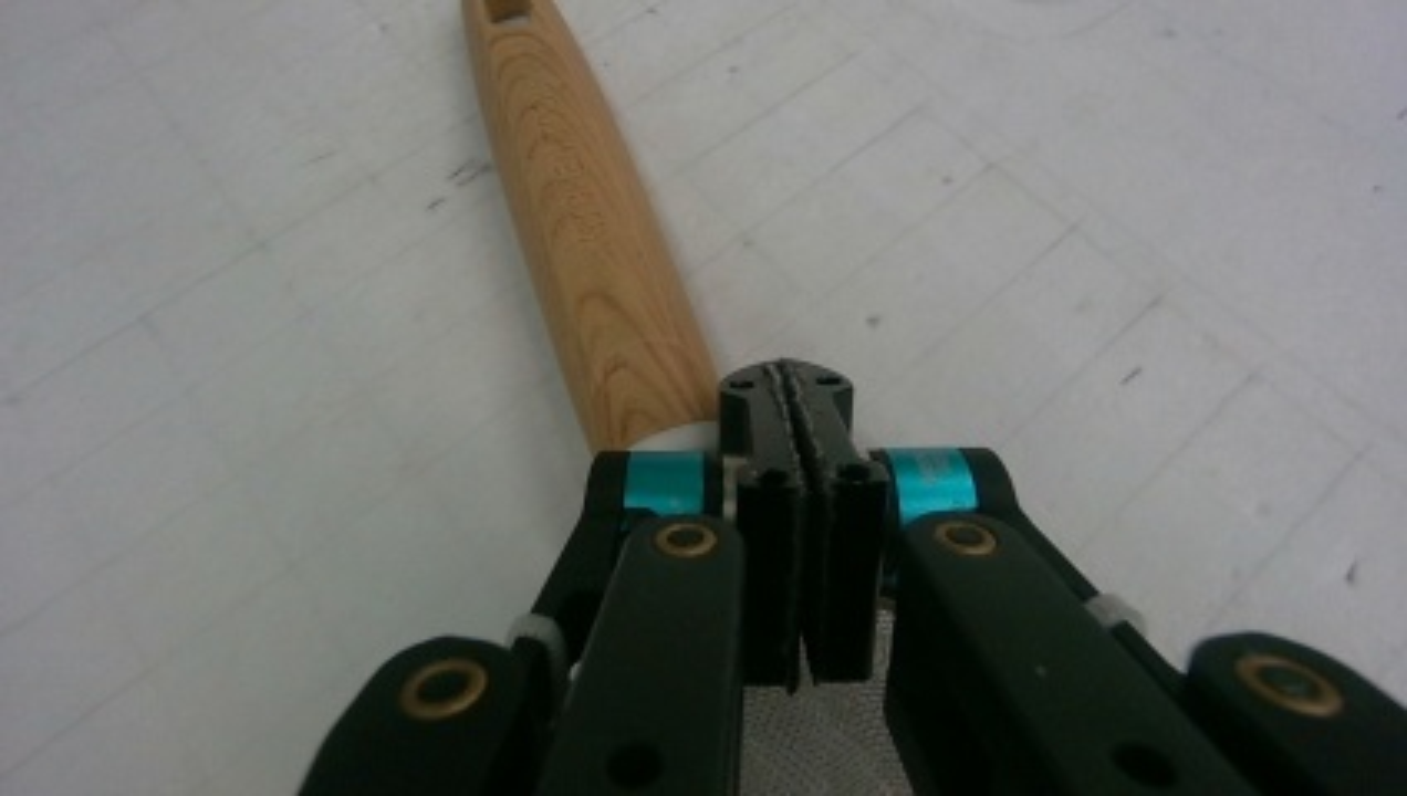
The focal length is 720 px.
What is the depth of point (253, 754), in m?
0.10
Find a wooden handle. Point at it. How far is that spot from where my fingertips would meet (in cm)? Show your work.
Where the fingertips would meet: pixel (759, 439), depth ≈ 11.2 cm
Wooden handle: pixel (628, 339), depth ≈ 11.2 cm
Ahead = object depth − fingertip depth = 11.2 − 11.2 = 0.0 cm
Right of the fingertips ≈ -2.0 cm
Down from the fingertips ≈ -1.5 cm
Straight-line distance = √(ahead² + right² + down²) = √(0.0² + (-2.0)² + (-1.5)²) = 2.5 cm
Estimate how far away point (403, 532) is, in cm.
11.5
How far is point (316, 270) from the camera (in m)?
0.13
